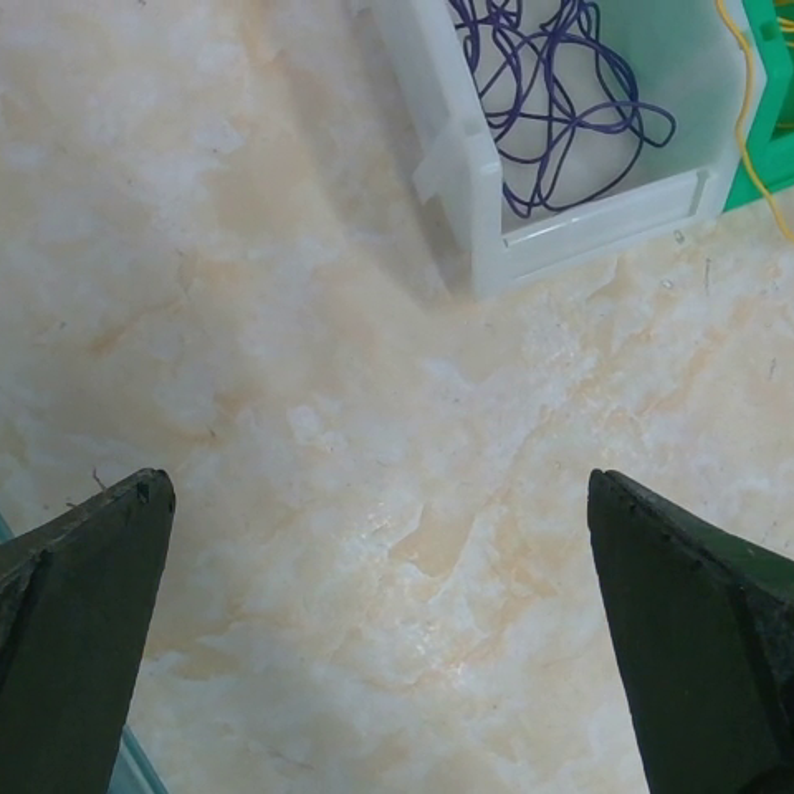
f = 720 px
side shift to align with the white bin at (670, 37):
0.119 m right
depth reading for the white bin:
0.289 m
